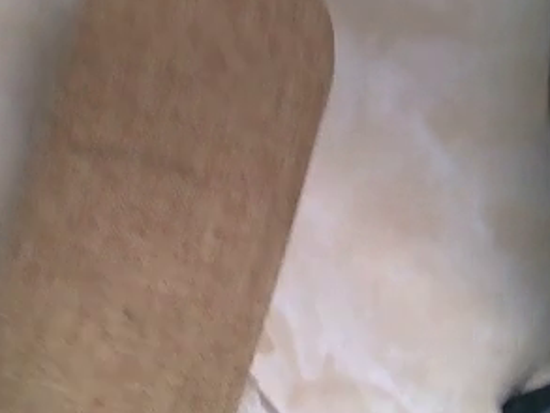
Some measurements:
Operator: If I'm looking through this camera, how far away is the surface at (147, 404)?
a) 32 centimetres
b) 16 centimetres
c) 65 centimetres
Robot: b)
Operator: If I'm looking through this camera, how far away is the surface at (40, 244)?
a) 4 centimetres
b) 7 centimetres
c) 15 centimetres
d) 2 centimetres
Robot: c)
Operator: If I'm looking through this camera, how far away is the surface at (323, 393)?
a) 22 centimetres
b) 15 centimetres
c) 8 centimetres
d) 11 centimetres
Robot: a)
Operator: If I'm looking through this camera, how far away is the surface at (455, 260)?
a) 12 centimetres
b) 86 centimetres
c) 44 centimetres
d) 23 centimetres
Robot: d)
